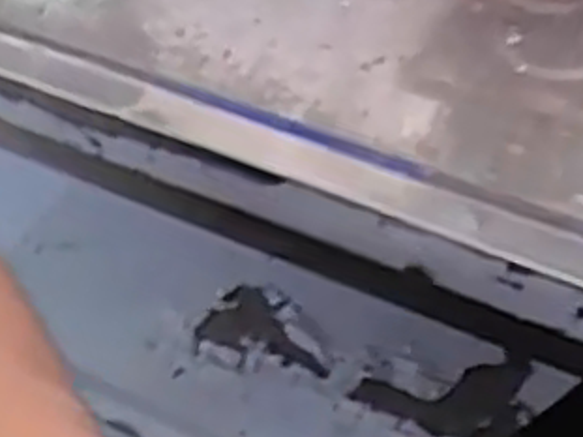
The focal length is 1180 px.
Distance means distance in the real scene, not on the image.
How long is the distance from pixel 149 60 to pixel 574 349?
0.22m

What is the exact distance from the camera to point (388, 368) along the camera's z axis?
0.74 metres

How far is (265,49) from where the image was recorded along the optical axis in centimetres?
51.7

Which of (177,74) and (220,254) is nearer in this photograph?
(177,74)

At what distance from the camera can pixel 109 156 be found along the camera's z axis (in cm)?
50.7

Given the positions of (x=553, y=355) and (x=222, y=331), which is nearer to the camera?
(x=553, y=355)

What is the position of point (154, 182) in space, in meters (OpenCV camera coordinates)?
(-0.059, -0.015, 0.505)

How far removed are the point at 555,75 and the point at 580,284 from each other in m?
0.26

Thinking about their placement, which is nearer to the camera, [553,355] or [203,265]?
[553,355]

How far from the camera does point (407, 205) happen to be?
445 millimetres

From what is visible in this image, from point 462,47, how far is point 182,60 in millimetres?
189

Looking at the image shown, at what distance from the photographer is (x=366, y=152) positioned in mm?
463

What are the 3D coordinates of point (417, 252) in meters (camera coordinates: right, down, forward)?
(0.047, 0.013, 0.445)

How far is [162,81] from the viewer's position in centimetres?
50.4

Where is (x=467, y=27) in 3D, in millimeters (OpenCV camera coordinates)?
(95, -103, 647)

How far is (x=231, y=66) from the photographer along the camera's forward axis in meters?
0.51

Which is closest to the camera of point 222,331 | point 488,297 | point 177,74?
point 488,297

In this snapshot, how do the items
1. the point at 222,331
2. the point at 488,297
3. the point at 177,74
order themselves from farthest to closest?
the point at 222,331, the point at 177,74, the point at 488,297

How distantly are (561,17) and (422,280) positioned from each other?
0.757 feet

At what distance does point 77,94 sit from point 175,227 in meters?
0.28

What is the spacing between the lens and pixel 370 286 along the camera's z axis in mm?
470

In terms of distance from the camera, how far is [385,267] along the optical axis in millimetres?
460
